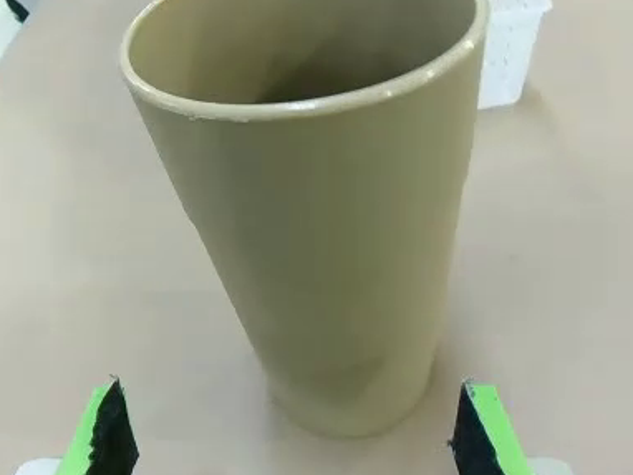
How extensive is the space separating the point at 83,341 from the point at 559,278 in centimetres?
22.5

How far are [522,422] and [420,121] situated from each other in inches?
6.06

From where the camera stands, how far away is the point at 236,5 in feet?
0.536

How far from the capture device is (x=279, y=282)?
0.145 m

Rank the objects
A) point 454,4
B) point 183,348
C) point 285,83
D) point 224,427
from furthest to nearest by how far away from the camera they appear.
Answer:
1. point 183,348
2. point 224,427
3. point 285,83
4. point 454,4

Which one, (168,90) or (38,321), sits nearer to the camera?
(168,90)

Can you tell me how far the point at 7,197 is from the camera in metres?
0.356

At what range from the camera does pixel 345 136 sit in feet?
0.357

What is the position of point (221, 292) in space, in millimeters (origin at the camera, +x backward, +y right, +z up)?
(-282, -45, -26)

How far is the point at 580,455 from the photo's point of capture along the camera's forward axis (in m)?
0.205

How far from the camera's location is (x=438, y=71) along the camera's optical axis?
0.108 m

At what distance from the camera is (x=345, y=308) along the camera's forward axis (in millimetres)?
152

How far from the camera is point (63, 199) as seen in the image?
0.347m

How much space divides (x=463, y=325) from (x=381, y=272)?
0.405 feet

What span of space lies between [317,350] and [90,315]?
0.521ft

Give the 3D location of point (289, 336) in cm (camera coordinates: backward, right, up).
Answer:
(-16.8, -0.8, -2.8)

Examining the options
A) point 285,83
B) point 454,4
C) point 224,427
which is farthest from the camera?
point 224,427

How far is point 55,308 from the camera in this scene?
28.7 cm

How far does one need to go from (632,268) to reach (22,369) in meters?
0.295

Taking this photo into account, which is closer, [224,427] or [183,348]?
[224,427]

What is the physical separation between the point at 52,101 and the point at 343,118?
399 mm

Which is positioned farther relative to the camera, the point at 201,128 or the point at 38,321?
the point at 38,321

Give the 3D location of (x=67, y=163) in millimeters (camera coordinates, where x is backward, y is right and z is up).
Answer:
(-373, -164, 49)
